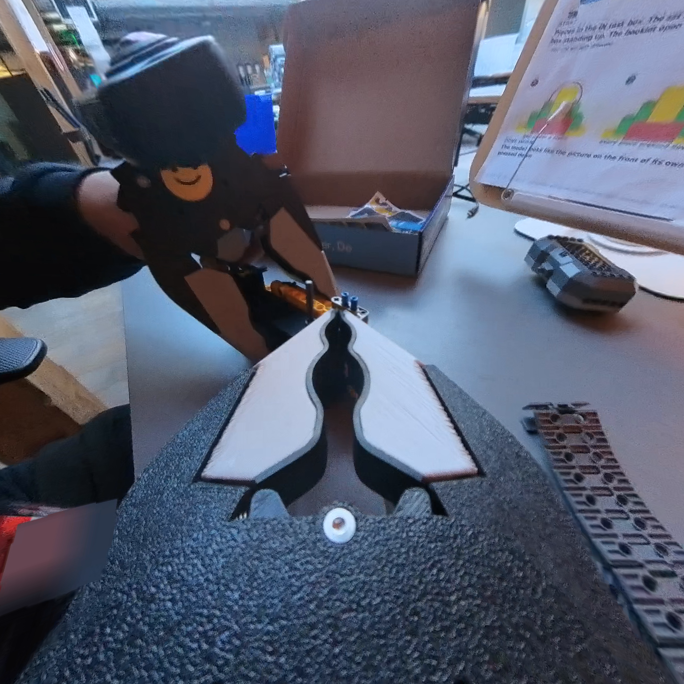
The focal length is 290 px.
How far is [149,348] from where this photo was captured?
11.55 inches

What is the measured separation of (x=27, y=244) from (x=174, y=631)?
31.2cm

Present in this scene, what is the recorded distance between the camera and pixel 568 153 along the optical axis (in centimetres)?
29.3

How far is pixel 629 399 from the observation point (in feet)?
0.672

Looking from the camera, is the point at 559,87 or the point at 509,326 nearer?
the point at 509,326

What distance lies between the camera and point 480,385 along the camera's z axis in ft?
0.736

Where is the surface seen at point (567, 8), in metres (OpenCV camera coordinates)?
(0.226, -0.334, 0.288)

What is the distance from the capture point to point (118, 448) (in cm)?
32.8

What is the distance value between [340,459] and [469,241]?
359mm

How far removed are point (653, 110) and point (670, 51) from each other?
4.4 cm

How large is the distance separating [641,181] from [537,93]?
0.150 metres

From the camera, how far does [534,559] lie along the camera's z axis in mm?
51

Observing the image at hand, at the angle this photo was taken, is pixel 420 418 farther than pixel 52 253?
No

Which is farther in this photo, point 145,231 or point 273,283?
point 273,283

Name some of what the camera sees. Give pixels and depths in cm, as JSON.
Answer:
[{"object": "yellow-and-black toy-brick beam assembly", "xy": [296, 296], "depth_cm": 21.2}, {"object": "grey table", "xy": [462, 333], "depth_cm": 27.1}]

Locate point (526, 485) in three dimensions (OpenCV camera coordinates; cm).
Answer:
(4.0, 3.1, 6.2)

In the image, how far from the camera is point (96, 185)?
20.3 cm

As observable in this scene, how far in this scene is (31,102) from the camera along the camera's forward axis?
3347 mm
